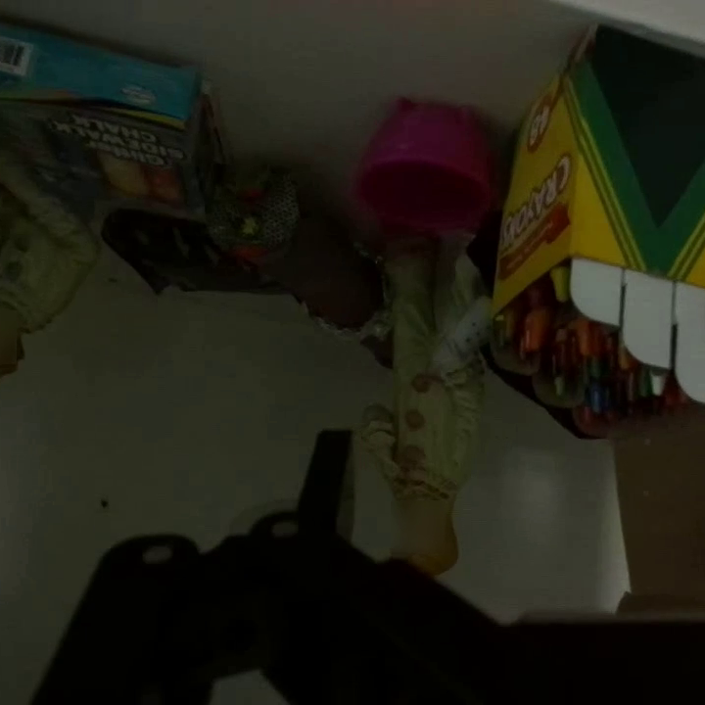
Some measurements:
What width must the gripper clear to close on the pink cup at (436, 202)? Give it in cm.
Close to 5.0cm.
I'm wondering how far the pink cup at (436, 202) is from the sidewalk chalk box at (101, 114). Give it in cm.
Close to 14.0cm.
